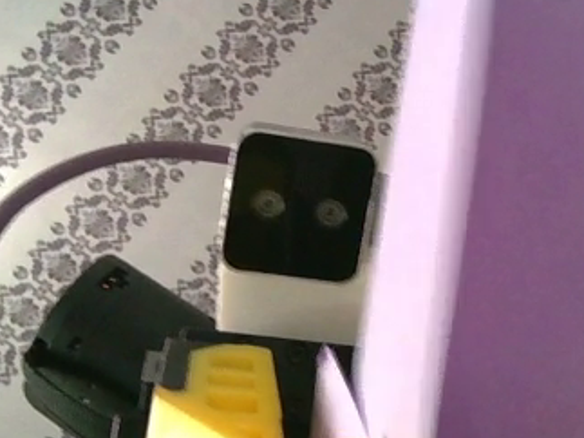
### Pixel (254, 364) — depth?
Estimated at 17.6cm.

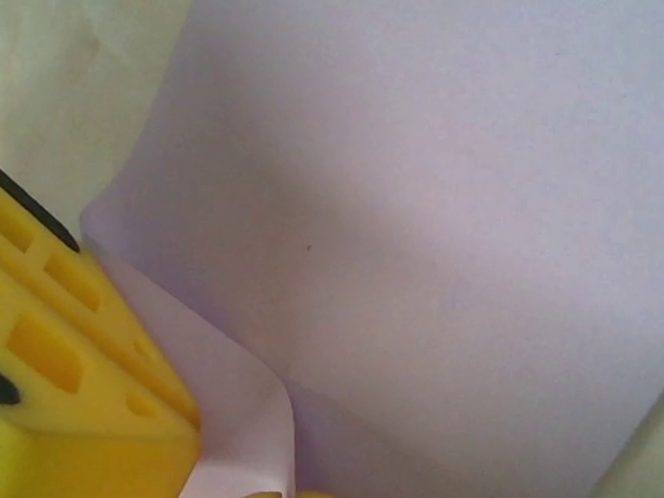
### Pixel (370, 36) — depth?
Estimated at 10.1cm.

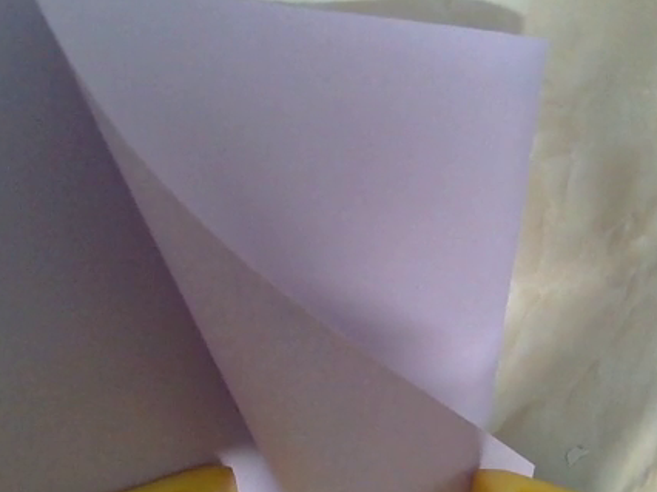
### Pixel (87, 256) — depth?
Estimated at 7.2cm.

